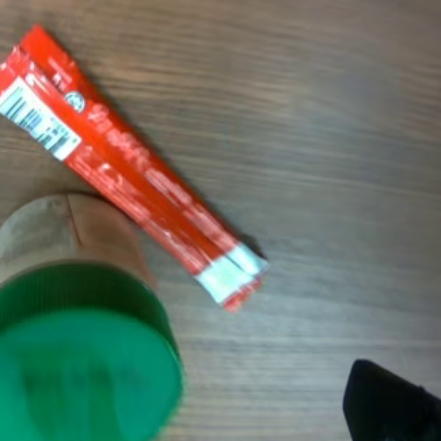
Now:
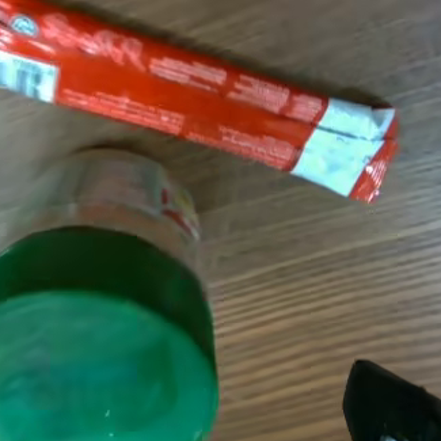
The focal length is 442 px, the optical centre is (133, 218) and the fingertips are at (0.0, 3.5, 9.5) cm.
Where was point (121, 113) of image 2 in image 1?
[108, 191]
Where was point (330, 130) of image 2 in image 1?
[230, 260]
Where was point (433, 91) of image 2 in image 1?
[287, 257]
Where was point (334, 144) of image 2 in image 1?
[228, 269]
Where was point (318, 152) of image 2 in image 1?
[216, 270]
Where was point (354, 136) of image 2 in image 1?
[241, 269]
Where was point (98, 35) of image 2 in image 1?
[124, 135]
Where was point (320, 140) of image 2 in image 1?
[222, 263]
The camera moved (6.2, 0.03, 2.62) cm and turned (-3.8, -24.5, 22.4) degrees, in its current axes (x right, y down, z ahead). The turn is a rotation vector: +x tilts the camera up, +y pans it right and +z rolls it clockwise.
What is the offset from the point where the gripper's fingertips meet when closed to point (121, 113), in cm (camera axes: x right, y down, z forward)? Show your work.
Match in image 1: (108, 191)
Lens distortion: small
Without the rotation = (108, 191) rotated by (3.8, 24.5, -22.4) degrees = (285, 133)
Parallax in x = 285 - 121 = 164 px
Pixels from centre = 285 - 133 = 152 px
Depth = (focal length * move right - pixels from centre * move ahead) / parallax = (442 * 6.2 - 152 * 2.62) / 164 = (2740.4 - 398.24) / 164 = 2342.16 / 164 = 14.3 cm
Right of the camera = (x - centre x) * depth / focal length = (121 - 133) * 14.3 / 442 = -0.4 cm
Down from the camera = (y - centre y) * depth / focal length = (113 - 218) * 14.3 / 442 = -3.4 cm
Offset = (right, down, depth) - fingertips = (-0.4, -3.4, 14.3) - (0.0, 3.5, 9.5) = (-0.4, -6.9, 4.8) cm
Between the fingers? no
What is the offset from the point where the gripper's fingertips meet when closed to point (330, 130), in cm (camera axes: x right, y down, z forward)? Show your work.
Match in image 1: (230, 260)
Lens distortion: small
Without the rotation = (230, 260) rotated by (3.8, 24.5, -22.4) degrees = (464, 145)
Parallax in x = 464 - 330 = 134 px
Pixels from centre = 464 - 133 = 331 px
Depth = (focal length * move right - pixels from centre * move ahead) / parallax = (442 * 6.2 - 331 * 2.62) / 134 = (2740.4 - 867.22) / 134 = 1873.18 / 134 = 14.0 cm
Right of the camera = (x - centre x) * depth / focal length = (330 - 133) * 14.0 / 442 = 6.2 cm
Down from the camera = (y - centre y) * depth / focal length = (130 - 218) * 14.0 / 442 = -2.8 cm
Offset = (right, down, depth) - fingertips = (6.2, -2.8, 14.0) - (0.0, 3.5, 9.5) = (6.2, -6.3, 4.5) cm
Between the fingers? no
